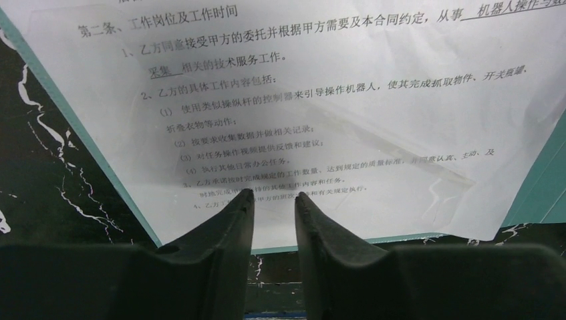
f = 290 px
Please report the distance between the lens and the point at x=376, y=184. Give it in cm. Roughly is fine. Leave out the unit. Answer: 16
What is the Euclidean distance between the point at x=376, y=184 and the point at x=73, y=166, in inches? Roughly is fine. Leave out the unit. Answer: 6
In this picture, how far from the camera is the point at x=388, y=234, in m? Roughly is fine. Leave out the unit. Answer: 0.19
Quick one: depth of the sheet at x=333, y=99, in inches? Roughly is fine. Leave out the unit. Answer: 5
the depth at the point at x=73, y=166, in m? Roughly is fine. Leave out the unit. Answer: 0.14
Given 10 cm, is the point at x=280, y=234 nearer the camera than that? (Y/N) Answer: N.
